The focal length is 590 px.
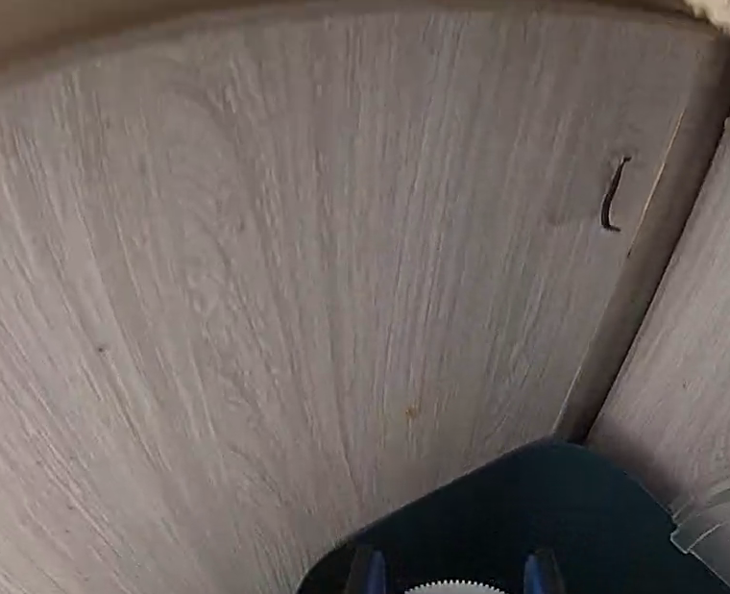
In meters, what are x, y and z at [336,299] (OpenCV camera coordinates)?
(-0.008, 0.001, 0.176)

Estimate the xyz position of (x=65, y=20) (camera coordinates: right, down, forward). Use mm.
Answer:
(-57, -55, 93)

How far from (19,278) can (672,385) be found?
1.086 feet

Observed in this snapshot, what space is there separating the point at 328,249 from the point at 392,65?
0.05 m

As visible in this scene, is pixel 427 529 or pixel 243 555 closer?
pixel 243 555

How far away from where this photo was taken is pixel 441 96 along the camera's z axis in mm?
149

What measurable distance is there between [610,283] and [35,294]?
0.762ft

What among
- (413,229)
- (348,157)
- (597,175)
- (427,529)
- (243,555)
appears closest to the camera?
(348,157)

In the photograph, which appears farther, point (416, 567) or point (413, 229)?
point (416, 567)

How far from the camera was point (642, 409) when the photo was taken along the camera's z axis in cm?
34.1

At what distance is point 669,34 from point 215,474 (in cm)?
21.8

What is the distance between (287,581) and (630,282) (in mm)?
243

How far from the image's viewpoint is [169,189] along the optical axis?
12.7 cm

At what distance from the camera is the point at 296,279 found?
0.537 feet

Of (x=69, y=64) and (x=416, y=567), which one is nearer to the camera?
(x=69, y=64)

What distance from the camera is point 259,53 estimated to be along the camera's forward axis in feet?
0.39

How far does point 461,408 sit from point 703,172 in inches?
6.81

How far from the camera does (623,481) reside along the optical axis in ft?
1.02

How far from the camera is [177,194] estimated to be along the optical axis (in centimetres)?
12.9

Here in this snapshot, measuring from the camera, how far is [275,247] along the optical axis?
15.3 cm

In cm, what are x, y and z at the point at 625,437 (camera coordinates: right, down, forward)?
(17.5, 9.1, 36.0)

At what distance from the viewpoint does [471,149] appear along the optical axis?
0.17 m

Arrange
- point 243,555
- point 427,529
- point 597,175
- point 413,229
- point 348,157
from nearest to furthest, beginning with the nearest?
1. point 348,157
2. point 413,229
3. point 597,175
4. point 243,555
5. point 427,529
